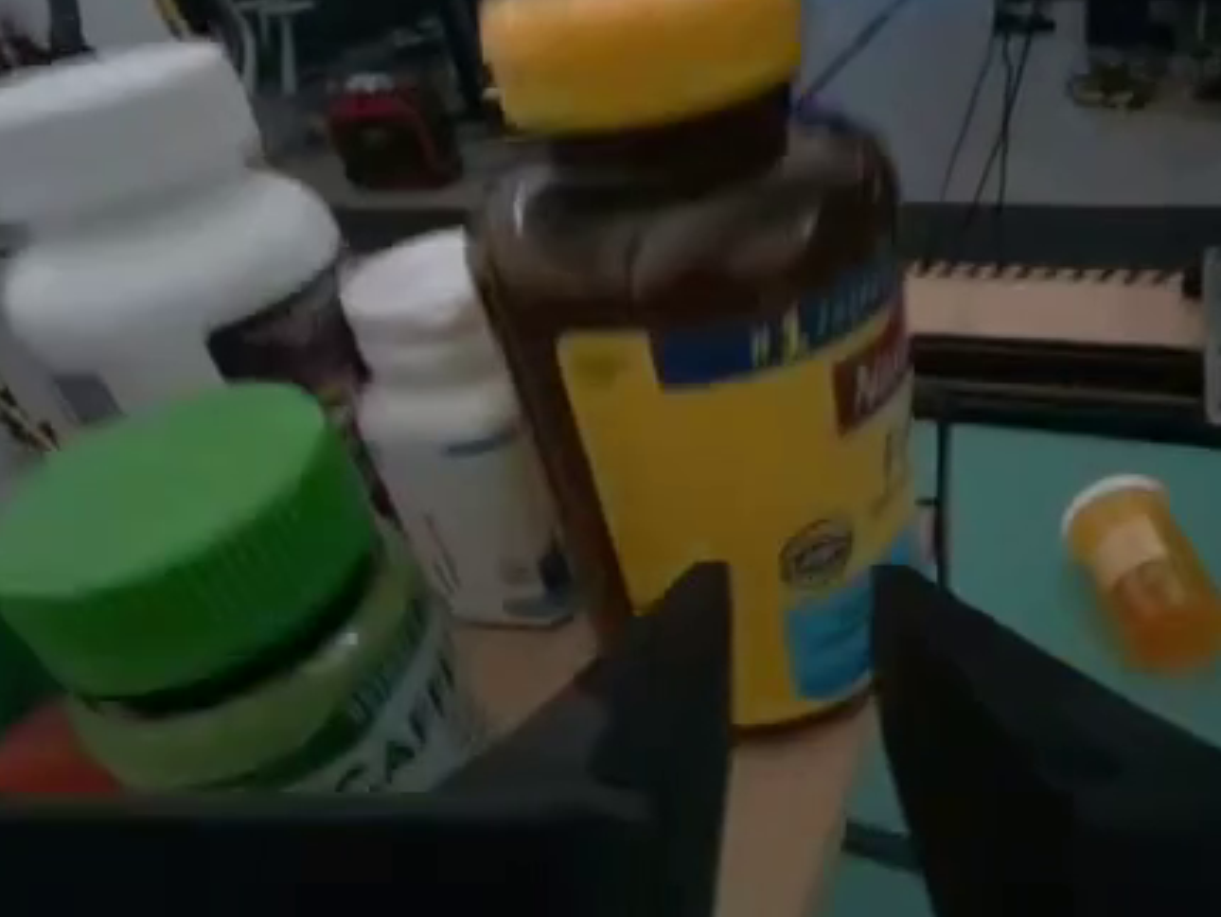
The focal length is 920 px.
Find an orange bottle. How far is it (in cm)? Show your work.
Location: (1140, 569)
Endpoints: (1093, 486), (1194, 670)
Span in pixels = sqrt((1194 - 1093)**2 + (670 - 486)**2) = 210 px
Physical span ~ 8.1 cm
Distance from the camera = focal length * physical span / span in pixels = 920 * 8.1 / 210 = 35.5 cm
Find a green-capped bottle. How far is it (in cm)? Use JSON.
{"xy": [200, 611], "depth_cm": 10.5}
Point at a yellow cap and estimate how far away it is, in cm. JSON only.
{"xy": [643, 38], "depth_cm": 11.9}
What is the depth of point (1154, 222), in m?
2.473
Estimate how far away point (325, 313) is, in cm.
18.6
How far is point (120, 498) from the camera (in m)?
0.114
